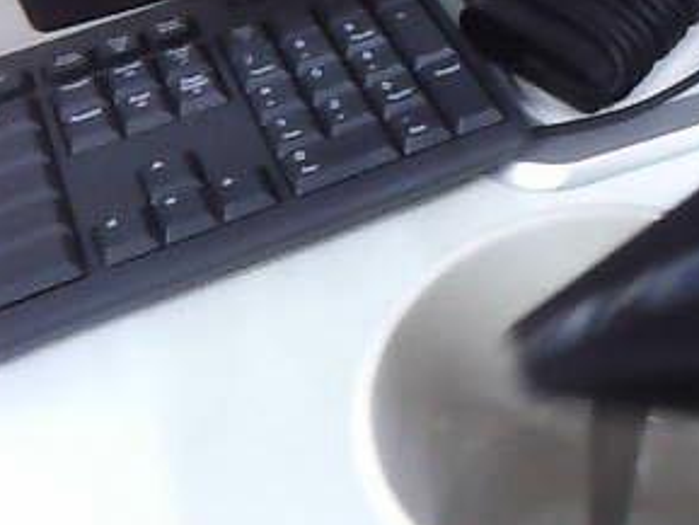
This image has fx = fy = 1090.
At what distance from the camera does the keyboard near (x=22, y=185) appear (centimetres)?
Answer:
About 38.5 centimetres.
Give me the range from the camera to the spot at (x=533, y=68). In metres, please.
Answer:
Somewhere near 0.399 metres.
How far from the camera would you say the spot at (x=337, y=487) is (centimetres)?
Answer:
Looks like 31.6 centimetres.
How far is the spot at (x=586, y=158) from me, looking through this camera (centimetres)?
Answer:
I'd estimate 37.8 centimetres.
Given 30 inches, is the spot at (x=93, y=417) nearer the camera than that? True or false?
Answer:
True
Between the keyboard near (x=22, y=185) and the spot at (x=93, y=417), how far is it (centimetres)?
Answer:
My estimate is 8.7 centimetres.
